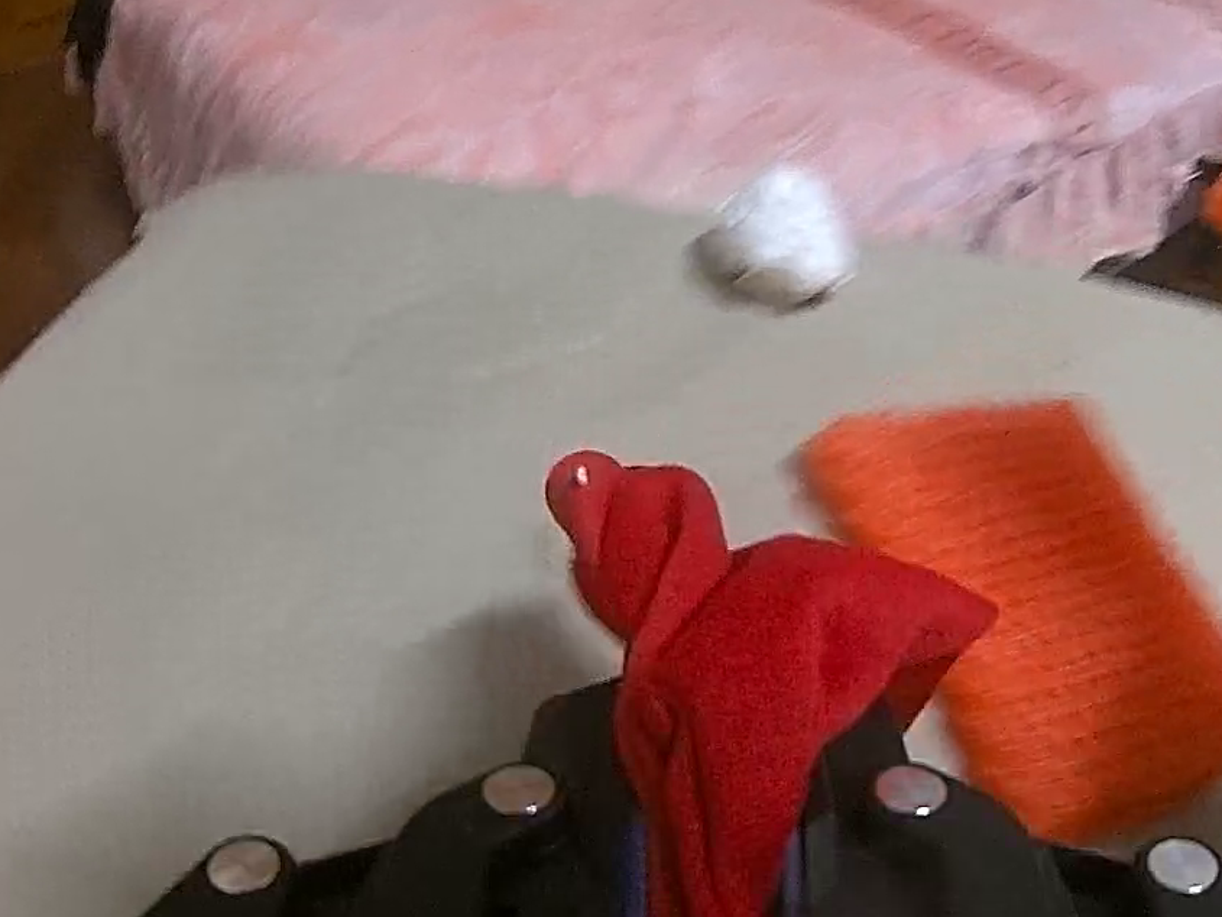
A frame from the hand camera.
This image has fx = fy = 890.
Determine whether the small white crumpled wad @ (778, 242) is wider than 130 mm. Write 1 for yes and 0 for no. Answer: 0
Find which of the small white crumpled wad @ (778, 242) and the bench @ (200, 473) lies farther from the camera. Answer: The small white crumpled wad.
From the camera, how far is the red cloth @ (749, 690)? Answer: 84 mm.
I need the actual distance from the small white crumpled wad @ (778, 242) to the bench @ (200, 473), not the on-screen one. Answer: 221 mm.
